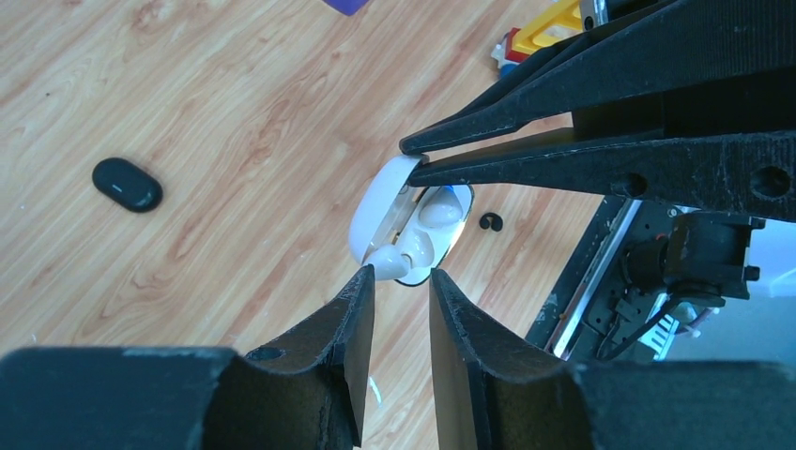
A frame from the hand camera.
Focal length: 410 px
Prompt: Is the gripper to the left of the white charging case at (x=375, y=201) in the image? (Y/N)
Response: N.

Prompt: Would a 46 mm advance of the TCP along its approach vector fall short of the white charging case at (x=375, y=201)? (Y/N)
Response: N.

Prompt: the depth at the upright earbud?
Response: 158 mm.

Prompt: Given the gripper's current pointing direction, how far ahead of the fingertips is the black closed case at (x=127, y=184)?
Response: 196 mm.

